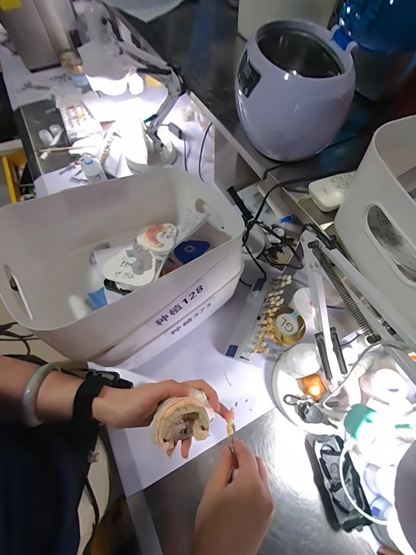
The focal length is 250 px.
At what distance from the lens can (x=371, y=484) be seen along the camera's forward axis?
39.1 centimetres

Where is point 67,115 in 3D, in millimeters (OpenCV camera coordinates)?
(-504, -581, 911)

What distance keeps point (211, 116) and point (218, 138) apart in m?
0.128

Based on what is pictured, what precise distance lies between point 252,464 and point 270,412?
0.643 ft

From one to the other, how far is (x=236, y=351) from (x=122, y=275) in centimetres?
23.8

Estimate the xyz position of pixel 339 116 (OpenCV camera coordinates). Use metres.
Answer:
(0.173, -0.212, 0.334)

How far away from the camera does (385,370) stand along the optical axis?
0.431 meters

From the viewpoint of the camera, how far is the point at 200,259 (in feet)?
1.041

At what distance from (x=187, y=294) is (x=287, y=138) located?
0.259 m

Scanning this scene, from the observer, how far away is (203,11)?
0.742m

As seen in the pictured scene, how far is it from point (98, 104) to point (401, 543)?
1.357m

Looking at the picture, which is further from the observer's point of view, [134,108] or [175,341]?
[134,108]

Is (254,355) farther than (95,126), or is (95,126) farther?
(95,126)

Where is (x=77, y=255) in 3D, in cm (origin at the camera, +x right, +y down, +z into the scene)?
(-22.3, -3.8, 43.6)

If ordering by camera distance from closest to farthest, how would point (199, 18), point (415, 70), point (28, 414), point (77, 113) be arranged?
point (28, 414), point (415, 70), point (199, 18), point (77, 113)

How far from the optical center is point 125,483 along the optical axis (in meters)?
0.407

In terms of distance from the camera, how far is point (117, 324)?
0.961ft

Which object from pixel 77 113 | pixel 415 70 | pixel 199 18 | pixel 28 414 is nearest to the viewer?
pixel 28 414

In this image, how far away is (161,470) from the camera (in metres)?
0.408

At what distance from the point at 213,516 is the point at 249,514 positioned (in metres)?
0.032

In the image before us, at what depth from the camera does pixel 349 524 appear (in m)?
0.362

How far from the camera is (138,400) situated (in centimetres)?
28.6

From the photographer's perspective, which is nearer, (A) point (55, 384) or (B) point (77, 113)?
(A) point (55, 384)
